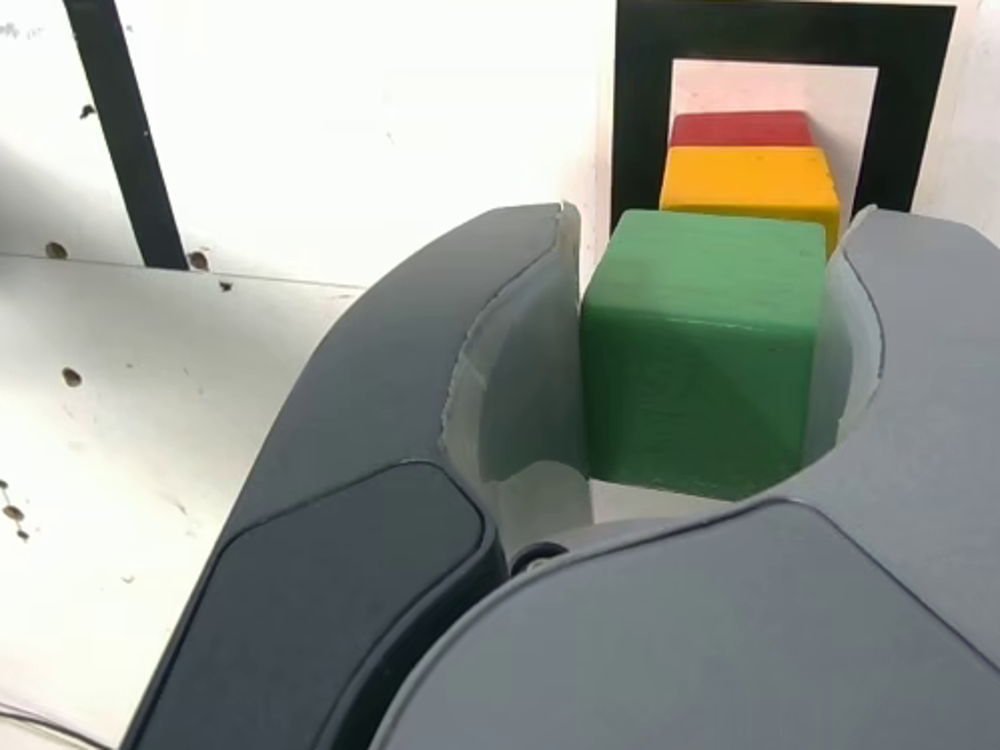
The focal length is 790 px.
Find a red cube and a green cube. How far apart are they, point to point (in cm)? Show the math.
Red cube: pixel (740, 129), depth ~ 23.5 cm
Green cube: pixel (702, 347), depth ~ 12.1 cm
Gap across the image ~ 6.4 cm
Depth gap = 23.5 - 12.1 = 11.4 cm
Straight-line distance = sqrt(gap across the image**2 + depth gap**2) = sqrt(6.4**2 + 11.4**2) = 13.1 cm
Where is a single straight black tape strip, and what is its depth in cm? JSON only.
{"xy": [103, 53], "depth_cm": 27.3}
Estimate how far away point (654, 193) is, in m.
0.263
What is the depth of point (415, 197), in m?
0.279
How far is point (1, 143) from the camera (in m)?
0.298
